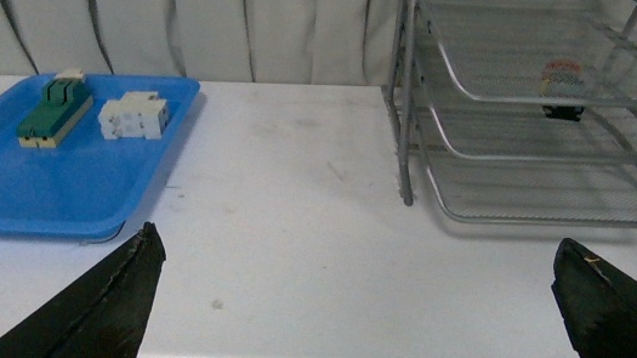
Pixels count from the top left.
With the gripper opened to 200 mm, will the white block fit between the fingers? yep
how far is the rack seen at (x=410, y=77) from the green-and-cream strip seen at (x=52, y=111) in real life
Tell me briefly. 452 mm
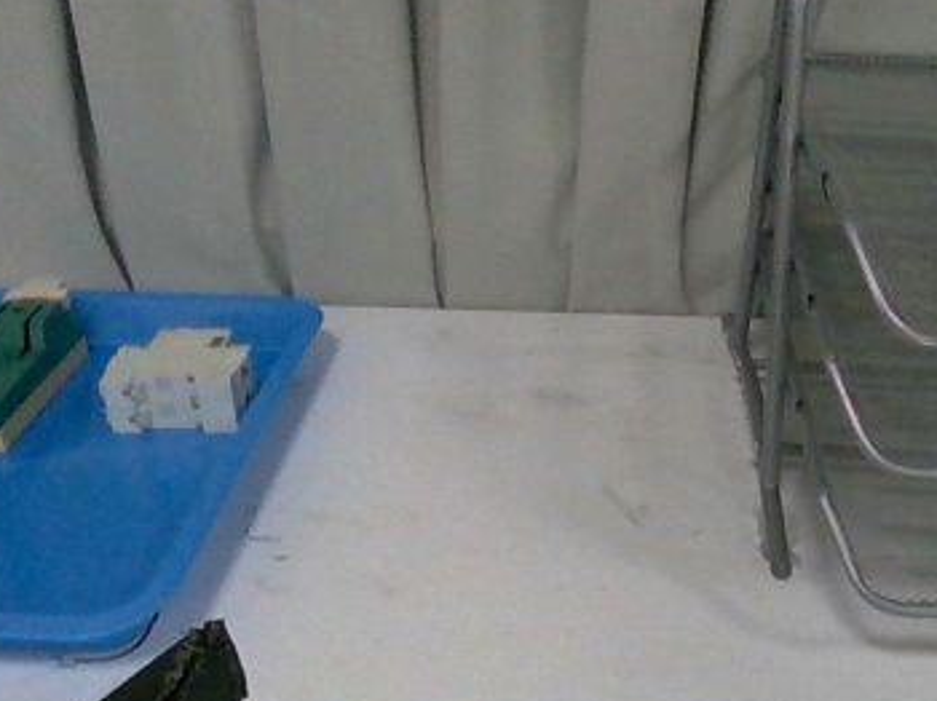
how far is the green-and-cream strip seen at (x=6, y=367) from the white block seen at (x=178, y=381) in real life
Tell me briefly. 114 mm
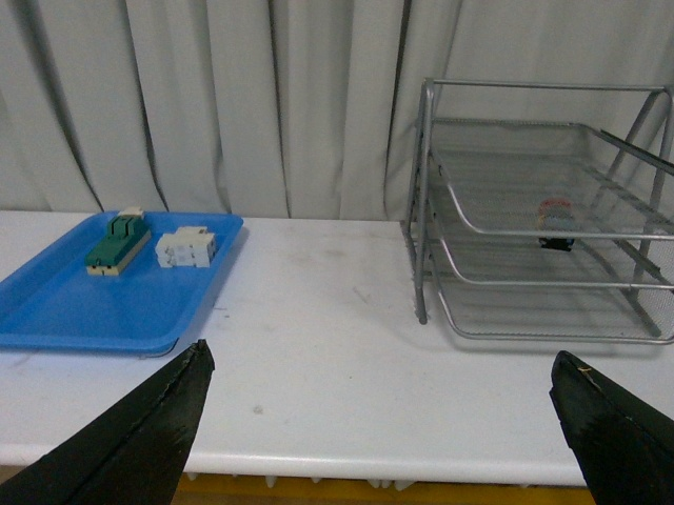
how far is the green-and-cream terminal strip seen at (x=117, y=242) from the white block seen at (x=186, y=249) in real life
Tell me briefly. 115 mm
